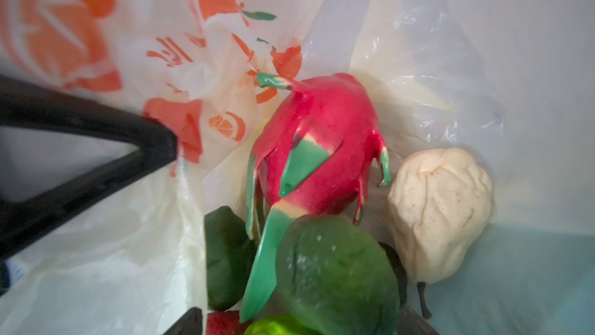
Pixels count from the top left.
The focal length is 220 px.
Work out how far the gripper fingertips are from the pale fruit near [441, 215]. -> approx 10.4 cm
